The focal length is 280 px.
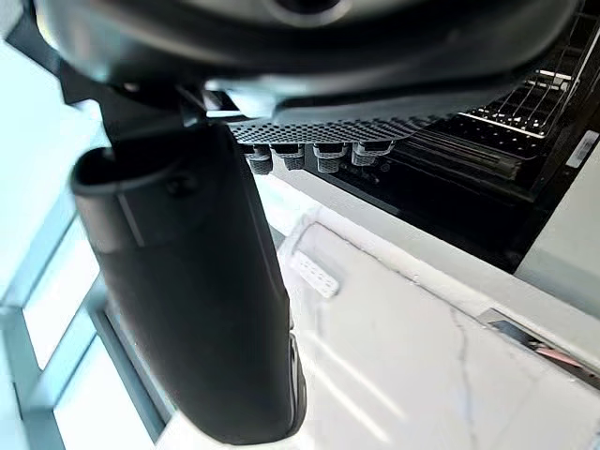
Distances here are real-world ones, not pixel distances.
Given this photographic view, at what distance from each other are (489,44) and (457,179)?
0.436 metres

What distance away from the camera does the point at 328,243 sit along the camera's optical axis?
3.600 ft

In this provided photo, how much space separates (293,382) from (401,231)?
35.8 cm

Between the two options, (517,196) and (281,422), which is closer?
(281,422)

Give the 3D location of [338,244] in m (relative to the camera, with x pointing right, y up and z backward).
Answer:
(0.127, -0.055, -1.071)

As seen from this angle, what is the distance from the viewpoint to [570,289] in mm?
306

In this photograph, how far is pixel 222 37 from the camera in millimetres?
41

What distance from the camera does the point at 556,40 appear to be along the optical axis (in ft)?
0.148

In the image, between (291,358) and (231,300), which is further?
(291,358)

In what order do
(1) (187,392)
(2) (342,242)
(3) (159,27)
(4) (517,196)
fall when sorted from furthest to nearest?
(2) (342,242), (4) (517,196), (1) (187,392), (3) (159,27)

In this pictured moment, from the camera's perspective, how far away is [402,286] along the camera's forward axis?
0.889 m

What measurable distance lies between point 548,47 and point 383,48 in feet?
0.092

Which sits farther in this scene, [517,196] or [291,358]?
[517,196]

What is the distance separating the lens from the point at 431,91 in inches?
1.90

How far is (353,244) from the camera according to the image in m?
1.033

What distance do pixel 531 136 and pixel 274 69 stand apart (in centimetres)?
50.0

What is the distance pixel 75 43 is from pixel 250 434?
3.58 inches

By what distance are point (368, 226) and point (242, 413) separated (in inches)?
15.16

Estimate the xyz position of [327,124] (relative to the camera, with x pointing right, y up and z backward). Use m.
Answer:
(0.005, 0.026, -0.069)

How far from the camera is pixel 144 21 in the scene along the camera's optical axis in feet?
0.128

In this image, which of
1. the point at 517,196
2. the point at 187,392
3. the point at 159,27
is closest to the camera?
the point at 159,27

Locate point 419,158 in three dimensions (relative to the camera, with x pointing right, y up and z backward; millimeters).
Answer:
(187, 116, -465)

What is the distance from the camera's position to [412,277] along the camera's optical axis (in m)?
0.877
